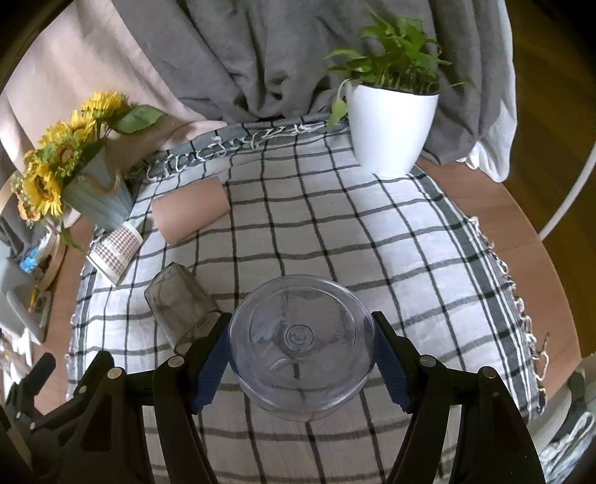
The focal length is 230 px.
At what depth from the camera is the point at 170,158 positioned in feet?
1.367

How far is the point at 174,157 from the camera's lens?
416mm

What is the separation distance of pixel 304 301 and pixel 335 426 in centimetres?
16.3

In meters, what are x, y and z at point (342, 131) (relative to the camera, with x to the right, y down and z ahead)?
(0.084, -0.254, 0.415)

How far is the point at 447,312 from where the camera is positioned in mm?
217

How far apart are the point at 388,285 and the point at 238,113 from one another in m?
0.429

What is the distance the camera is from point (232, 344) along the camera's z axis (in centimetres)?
9.2

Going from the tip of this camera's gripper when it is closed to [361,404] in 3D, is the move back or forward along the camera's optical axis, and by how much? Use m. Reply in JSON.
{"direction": "forward", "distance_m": 0.053}

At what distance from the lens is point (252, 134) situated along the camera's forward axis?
1.375 feet

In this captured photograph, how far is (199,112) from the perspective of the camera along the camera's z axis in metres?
0.421

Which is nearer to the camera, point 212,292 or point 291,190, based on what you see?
point 212,292

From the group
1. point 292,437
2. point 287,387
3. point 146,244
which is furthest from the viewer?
point 146,244

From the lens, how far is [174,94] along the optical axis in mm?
365

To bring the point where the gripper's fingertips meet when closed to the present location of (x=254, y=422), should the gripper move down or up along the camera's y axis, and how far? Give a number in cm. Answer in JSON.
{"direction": "down", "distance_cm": 13.1}

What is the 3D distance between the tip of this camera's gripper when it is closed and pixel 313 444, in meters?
0.150

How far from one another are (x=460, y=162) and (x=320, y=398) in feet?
1.634

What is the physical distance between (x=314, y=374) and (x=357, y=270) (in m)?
0.190

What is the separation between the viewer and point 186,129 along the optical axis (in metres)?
0.425

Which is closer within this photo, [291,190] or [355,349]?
[355,349]

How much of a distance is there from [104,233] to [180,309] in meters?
0.375

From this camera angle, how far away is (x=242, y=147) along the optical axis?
421 mm

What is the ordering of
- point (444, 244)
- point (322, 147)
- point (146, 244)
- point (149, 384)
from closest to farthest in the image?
point (149, 384) → point (444, 244) → point (146, 244) → point (322, 147)

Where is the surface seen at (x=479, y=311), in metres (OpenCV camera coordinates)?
(0.216, 0.067, 0.209)

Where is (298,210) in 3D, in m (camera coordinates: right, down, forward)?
(-0.004, -0.063, 0.323)

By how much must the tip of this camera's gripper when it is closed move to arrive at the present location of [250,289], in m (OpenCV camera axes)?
(-0.060, 0.004, 0.135)

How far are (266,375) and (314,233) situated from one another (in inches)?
9.05
